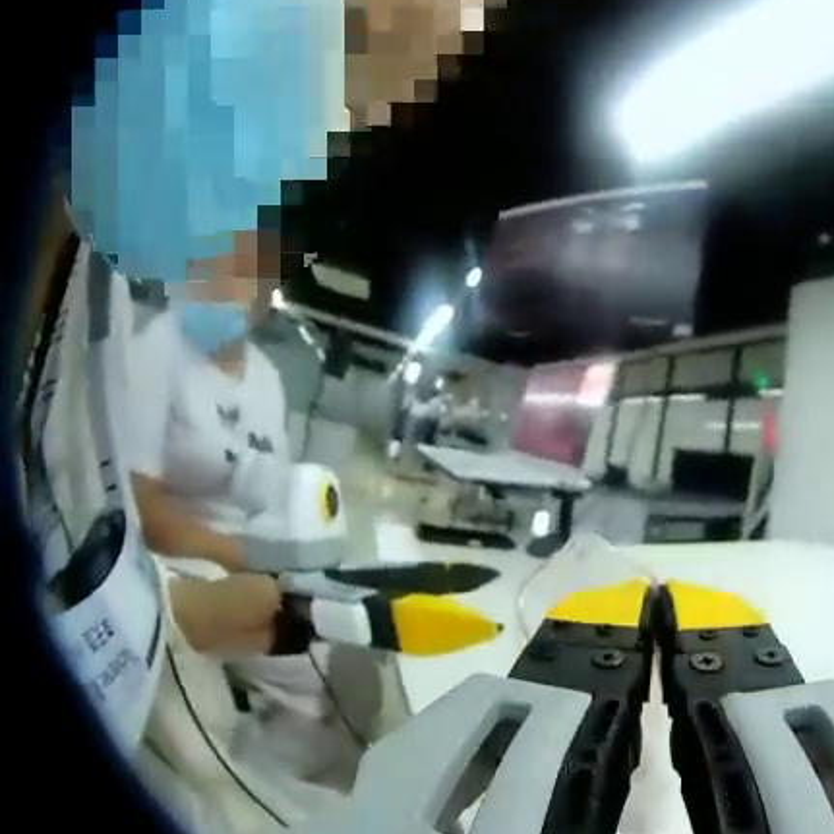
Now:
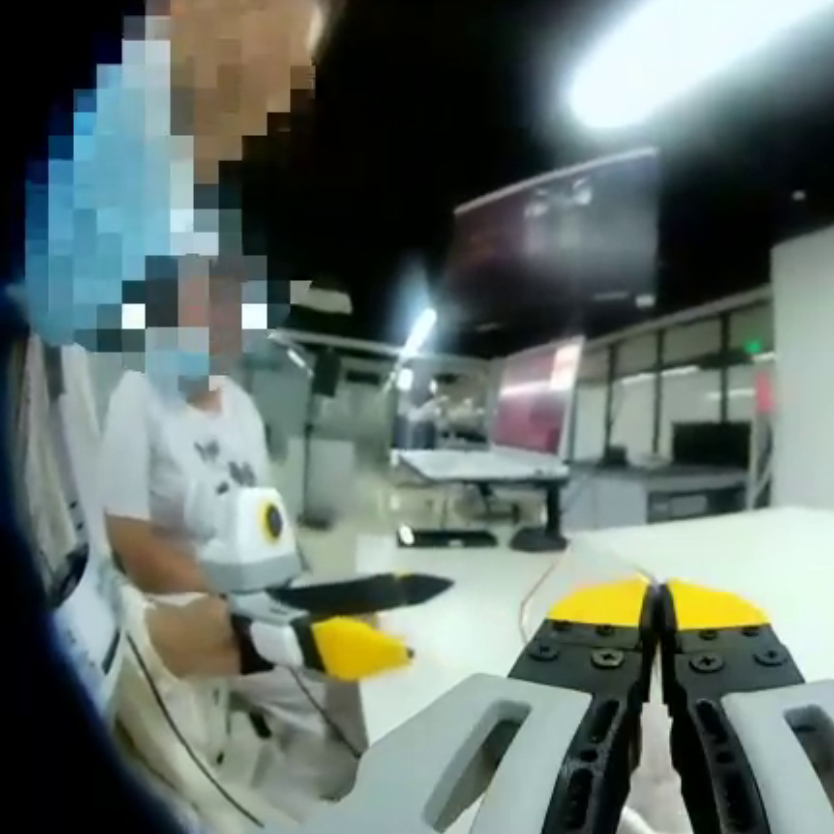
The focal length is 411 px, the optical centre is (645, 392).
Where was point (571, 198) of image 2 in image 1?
[619, 220]
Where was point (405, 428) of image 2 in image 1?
[407, 421]
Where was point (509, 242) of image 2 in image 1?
[553, 255]
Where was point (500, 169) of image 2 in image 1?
[536, 177]
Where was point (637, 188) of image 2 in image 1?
[685, 219]
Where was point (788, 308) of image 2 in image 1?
[802, 348]
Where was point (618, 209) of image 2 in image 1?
[664, 237]
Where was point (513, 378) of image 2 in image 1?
[538, 387]
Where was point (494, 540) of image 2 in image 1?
[511, 543]
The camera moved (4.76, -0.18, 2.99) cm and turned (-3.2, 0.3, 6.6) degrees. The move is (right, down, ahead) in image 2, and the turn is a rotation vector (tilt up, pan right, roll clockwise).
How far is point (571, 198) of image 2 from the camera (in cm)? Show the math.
Match in image 1: (619, 220)
Lens distortion: too large to triangulate
Depth by eye ≈ 79.4 cm
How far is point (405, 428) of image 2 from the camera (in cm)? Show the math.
Match in image 1: (407, 421)
Lens distortion: too large to triangulate
Depth by eye ≈ 425.7 cm
